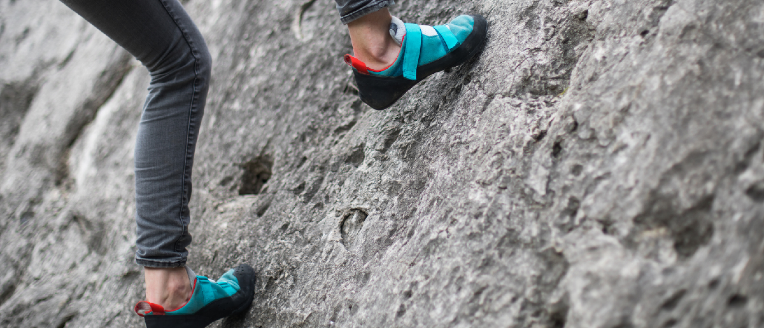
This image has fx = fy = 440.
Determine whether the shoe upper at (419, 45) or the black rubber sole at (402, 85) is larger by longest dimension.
The black rubber sole, in real size.

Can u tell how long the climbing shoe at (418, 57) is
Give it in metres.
0.249 metres.

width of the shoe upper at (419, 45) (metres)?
The shoe upper at (419, 45): about 0.094 metres.

